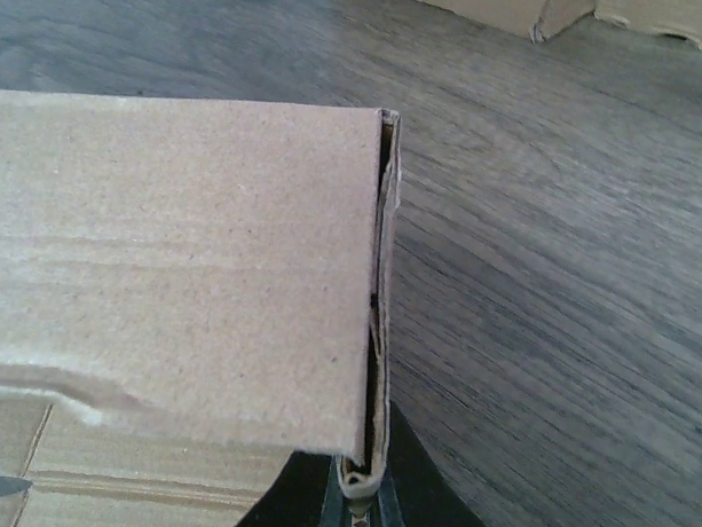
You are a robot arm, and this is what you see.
**Question:** depth of the spot at pixel x=417, y=260
[1] 11 centimeters
[2] 19 centimeters
[3] 4 centimeters
[4] 7 centimeters
**Answer:** [2] 19 centimeters

**Question:** which one is more distant the spot at pixel x=162, y=427 or the spot at pixel x=128, y=72
[1] the spot at pixel x=128, y=72
[2] the spot at pixel x=162, y=427
**Answer:** [1] the spot at pixel x=128, y=72

**Question:** Looking at this photo, what's the depth of the spot at pixel x=459, y=30?
[1] 77 centimeters
[2] 46 centimeters
[3] 17 centimeters
[4] 28 centimeters
**Answer:** [4] 28 centimeters

**Question:** Of the two, the spot at pixel x=86, y=33 and the spot at pixel x=598, y=222, which one is farther back?
[1] the spot at pixel x=86, y=33
[2] the spot at pixel x=598, y=222
**Answer:** [1] the spot at pixel x=86, y=33

**Question:** Camera-to-spot at pixel x=227, y=75 range?
[1] 16 centimeters
[2] 28 centimeters
**Answer:** [2] 28 centimeters

**Question:** How far is the spot at pixel x=86, y=33 away from the spot at pixel x=227, y=75?
[1] 14 centimeters
[2] 9 centimeters
[3] 6 centimeters
[4] 21 centimeters
**Answer:** [1] 14 centimeters

